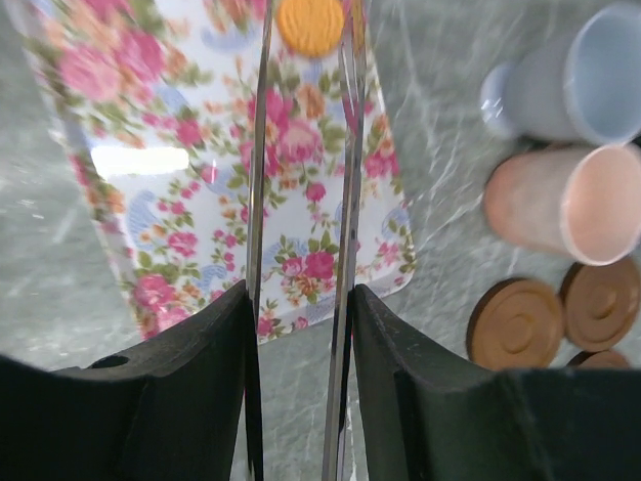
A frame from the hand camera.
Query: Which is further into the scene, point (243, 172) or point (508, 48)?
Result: point (508, 48)
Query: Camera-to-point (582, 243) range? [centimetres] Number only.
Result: 31.5
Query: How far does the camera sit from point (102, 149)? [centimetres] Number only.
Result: 25.8
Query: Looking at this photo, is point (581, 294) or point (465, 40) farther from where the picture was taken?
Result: point (581, 294)
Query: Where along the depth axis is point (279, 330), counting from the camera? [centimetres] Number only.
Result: 30.2
